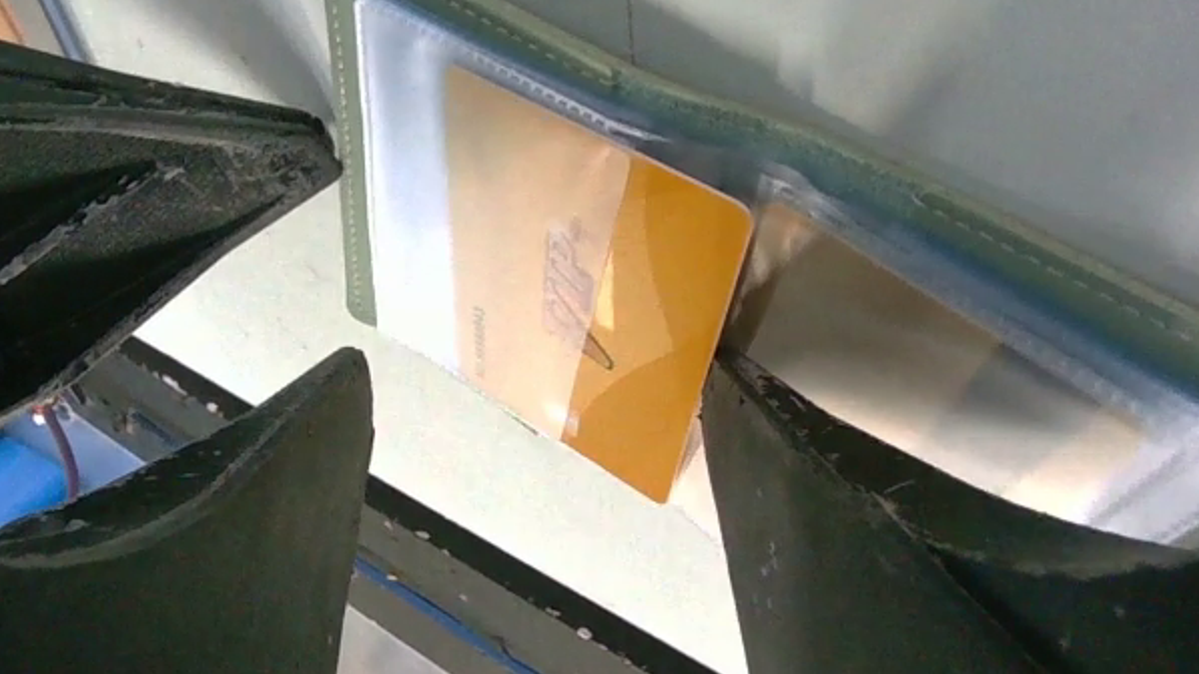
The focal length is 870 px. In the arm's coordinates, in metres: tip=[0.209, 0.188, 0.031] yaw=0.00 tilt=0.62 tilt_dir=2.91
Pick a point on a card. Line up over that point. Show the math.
Card: pixel (600, 241)
Going straight down, the gripper lands at: (582, 314)
Offset right in the picture ≈ 0.003 m
Offset up in the picture ≈ 0.019 m
Picture right, in the arm's axes = (cos(yaw), sin(yaw)) = (cos(0.00), sin(0.00)) = (1.000, 0.000)
Picture up, in the arm's axes = (-sin(yaw), cos(yaw)) = (0.000, 1.000)
Move = offset right × picture right + offset up × picture up = 0.003 × (1.000, 0.000) + 0.019 × (0.000, 1.000) = (0.003, 0.019) m
New position = tip + move = (0.209, 0.188) + (0.003, 0.019) = (0.212, 0.207) m
Distance to move = √(0.003² + 0.019²) = 0.019 m
Already lined up (within 0.02 m)? 0.019 < 0.02, so yes
